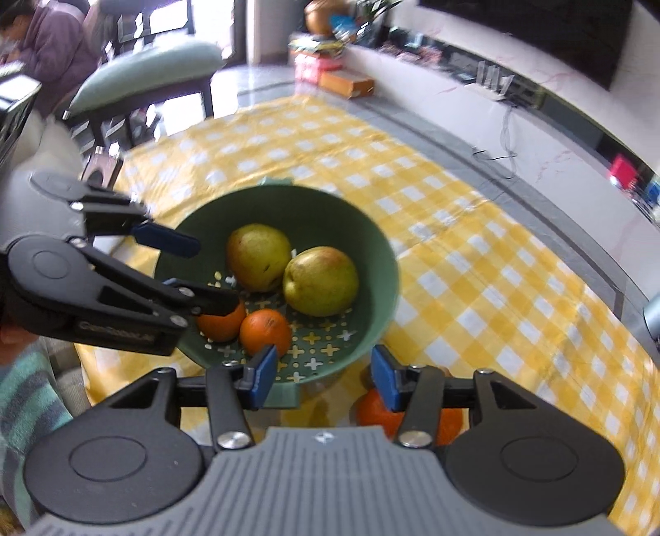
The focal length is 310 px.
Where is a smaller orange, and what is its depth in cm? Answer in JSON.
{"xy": [264, 326], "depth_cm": 25.1}
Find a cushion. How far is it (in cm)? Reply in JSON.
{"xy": [154, 67], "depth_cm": 61.3}
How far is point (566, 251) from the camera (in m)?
1.050
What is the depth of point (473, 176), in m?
1.282
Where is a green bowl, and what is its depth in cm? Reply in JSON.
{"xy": [310, 216], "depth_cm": 30.8}
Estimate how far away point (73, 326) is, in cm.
8.8
